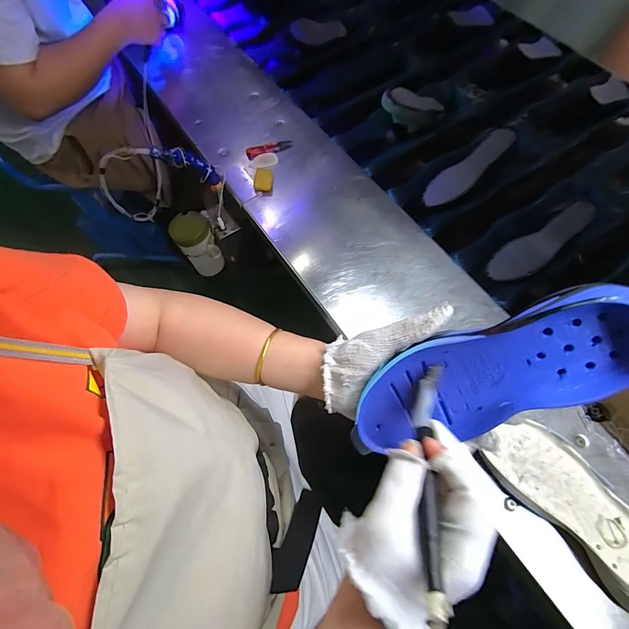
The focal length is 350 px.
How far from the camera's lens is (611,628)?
400 mm

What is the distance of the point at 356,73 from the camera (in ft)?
2.863

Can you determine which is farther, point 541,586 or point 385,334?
point 541,586

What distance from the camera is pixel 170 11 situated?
83.5 centimetres

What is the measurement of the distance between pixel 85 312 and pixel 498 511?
1.690 ft

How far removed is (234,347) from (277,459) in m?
0.179

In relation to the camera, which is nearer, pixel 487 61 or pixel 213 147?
pixel 213 147

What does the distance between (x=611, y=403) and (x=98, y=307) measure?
1.992 ft

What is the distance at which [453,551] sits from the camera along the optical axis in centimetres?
20.7

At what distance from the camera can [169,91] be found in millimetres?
859

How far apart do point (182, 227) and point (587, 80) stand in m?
0.983

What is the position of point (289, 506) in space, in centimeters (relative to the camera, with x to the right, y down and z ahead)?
(-3.1, 23.3, 42.1)

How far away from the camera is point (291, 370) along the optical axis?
33.9cm

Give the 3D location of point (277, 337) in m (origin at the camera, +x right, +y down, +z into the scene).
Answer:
(-0.038, 0.024, 0.352)

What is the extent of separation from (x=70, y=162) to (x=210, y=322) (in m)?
0.854

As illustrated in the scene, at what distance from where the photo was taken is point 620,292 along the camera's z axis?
0.231m

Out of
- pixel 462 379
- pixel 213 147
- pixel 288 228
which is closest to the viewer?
pixel 462 379

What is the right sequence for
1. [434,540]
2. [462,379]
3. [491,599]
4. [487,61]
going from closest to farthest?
[434,540] → [462,379] → [487,61] → [491,599]

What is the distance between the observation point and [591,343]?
250mm

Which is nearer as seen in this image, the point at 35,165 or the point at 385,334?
the point at 385,334

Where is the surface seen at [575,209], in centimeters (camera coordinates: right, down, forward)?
(46.3, -18.7, 61.5)

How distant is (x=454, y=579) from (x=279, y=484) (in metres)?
0.269

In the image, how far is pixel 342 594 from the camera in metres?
0.231
